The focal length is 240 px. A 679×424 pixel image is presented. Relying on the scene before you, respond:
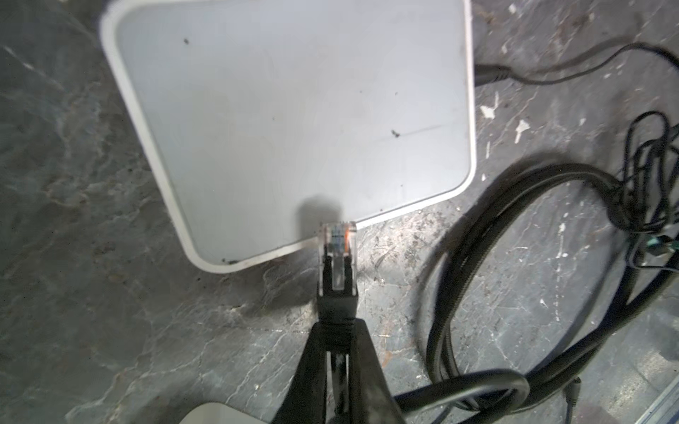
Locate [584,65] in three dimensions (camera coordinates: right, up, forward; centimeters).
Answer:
(13.3, 6.8, 12.7)

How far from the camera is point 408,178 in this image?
8.4cm

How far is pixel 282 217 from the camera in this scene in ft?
0.242

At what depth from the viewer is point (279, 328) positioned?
10.6 centimetres

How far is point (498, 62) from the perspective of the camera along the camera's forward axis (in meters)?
0.111

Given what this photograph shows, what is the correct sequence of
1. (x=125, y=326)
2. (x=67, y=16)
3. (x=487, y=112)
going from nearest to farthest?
(x=67, y=16)
(x=125, y=326)
(x=487, y=112)

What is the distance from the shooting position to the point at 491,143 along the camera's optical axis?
119mm

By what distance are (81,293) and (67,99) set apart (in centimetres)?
6.0

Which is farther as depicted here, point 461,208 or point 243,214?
point 461,208

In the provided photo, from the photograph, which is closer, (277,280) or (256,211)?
(256,211)

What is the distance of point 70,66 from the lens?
0.069 meters

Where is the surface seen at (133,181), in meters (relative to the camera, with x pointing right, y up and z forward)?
(-0.069, 0.006, 0.080)

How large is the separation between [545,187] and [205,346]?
176mm

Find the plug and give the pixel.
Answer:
(337, 244)

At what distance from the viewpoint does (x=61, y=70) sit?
69 mm

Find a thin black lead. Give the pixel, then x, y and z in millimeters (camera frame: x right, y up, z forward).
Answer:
[492, 73], at (70, 54, 108)

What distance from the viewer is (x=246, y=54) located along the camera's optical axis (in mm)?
62

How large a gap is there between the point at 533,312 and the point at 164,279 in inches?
8.34

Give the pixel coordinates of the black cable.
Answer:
(477, 257)
